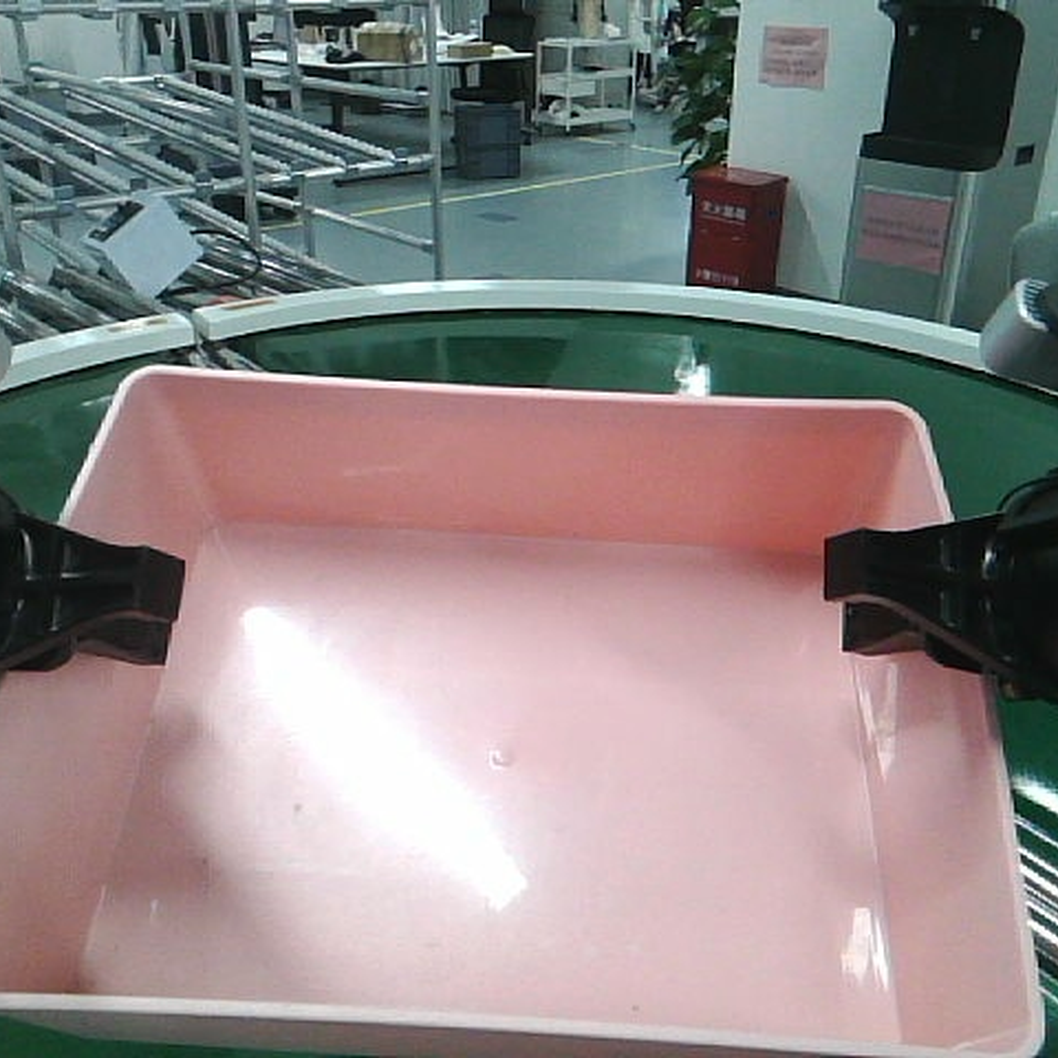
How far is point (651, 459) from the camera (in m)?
0.461
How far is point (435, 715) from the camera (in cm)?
46.0
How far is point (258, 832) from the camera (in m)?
0.432
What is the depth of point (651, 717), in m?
0.458
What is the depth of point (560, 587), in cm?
49.8
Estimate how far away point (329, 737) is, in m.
0.453
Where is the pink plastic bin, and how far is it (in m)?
(486, 715), 0.459 m
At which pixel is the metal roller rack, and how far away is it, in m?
(7, 175), 2.197 m
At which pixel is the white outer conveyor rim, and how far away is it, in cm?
(911, 327), 159.6 cm
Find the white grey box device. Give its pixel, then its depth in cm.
(144, 234), 199.3 cm
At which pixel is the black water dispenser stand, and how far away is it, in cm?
(909, 203), 327.9 cm
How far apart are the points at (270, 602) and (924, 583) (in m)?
0.287
